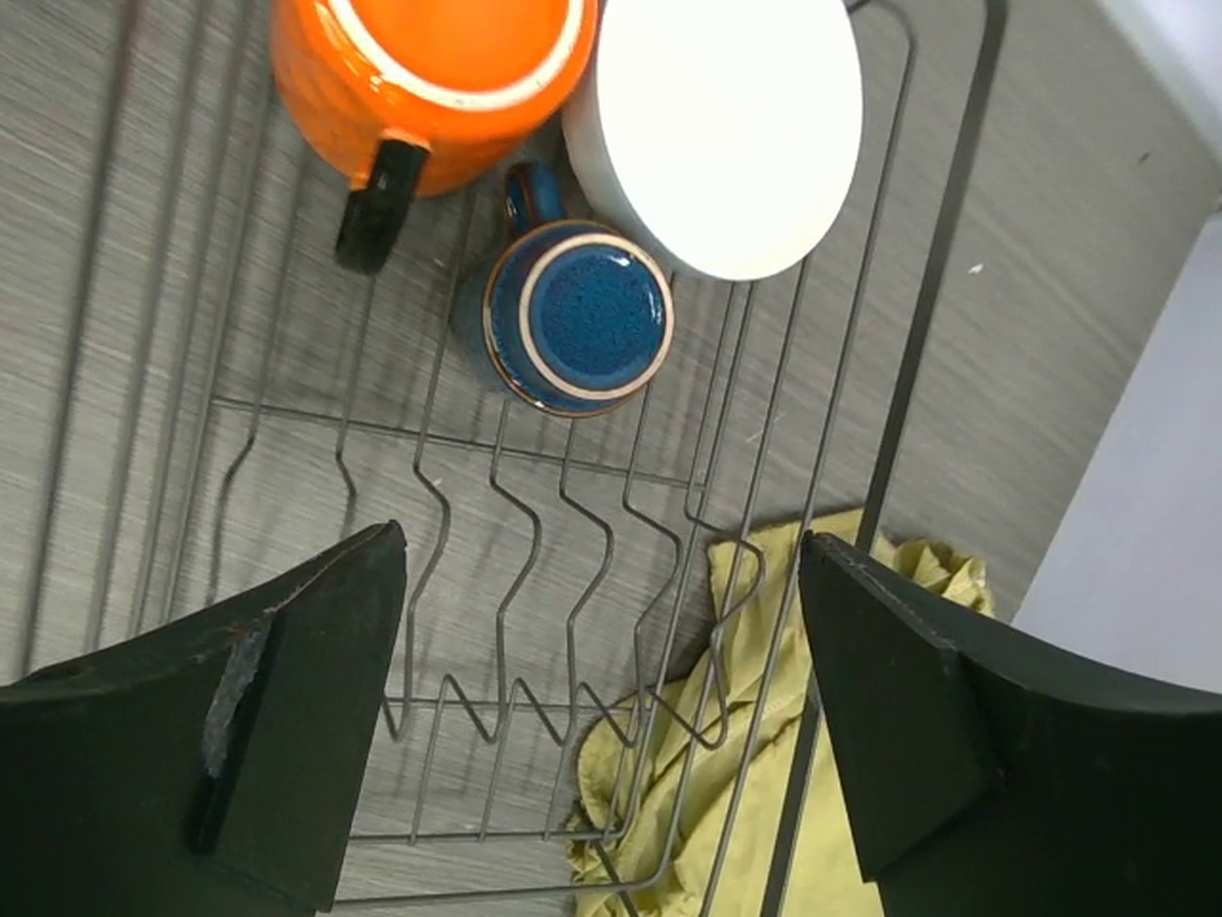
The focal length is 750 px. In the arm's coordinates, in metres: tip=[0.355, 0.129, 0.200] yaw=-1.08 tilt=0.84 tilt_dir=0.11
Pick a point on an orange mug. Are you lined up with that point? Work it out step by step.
Orange mug: at (413, 94)
Going straight down, the gripper lands at: (441, 456)
Gap right in the picture ≈ -0.025 m
Gap up in the picture ≈ 0.105 m
Picture right, in the arm's axes = (cos(yaw), sin(yaw)) = (cos(-1.08), sin(-1.08)) = (0.471, -0.882)
Picture up, in the arm's axes = (-sin(yaw), cos(yaw)) = (0.882, 0.471)
Move = gap right × picture right + gap up × picture up = -0.025 × (0.471, -0.882) + 0.105 × (0.882, 0.471) = (0.081, 0.072) m
Target = tip + move = (0.355, 0.129) + (0.081, 0.072) = (0.436, 0.201) m
Length of the move = √(0.081² + 0.072²) = 0.108 m
Lined up (within 0.02 m)? 0.108 ≥ 0.02, so no
